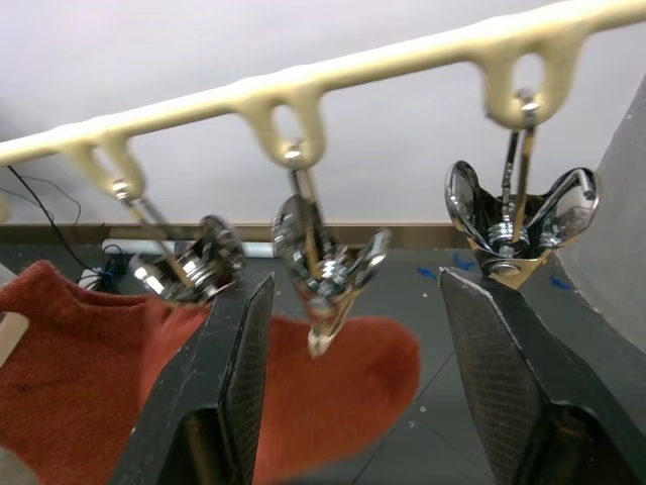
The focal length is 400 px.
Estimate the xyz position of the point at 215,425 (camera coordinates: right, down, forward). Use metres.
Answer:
(-0.017, 0.028, 0.060)

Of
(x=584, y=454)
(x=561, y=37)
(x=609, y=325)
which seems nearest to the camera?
(x=584, y=454)

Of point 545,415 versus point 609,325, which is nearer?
point 545,415

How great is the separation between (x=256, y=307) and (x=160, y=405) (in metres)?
0.027

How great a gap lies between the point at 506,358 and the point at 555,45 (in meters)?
0.073

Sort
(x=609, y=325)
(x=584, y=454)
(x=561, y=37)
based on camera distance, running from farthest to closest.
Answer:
(x=609, y=325) → (x=561, y=37) → (x=584, y=454)

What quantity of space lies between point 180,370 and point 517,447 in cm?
5.8

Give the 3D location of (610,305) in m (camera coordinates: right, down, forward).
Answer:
(0.621, 0.141, 0.846)

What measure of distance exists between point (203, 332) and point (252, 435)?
2.2cm

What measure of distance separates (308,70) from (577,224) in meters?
0.088

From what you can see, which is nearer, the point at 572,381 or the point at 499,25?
the point at 572,381

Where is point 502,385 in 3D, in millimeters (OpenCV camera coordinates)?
(33, 26, 71)

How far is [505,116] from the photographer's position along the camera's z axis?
0.086 meters

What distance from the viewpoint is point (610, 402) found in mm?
60

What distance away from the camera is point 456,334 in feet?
0.325

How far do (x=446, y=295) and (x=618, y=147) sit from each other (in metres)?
0.901

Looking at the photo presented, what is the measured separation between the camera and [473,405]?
0.285 ft

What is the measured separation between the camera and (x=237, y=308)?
77mm

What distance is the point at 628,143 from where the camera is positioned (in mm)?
759

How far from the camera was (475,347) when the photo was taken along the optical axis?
0.278 ft

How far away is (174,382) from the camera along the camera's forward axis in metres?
0.064

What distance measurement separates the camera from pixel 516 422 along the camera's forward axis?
66mm

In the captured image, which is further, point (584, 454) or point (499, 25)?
point (499, 25)
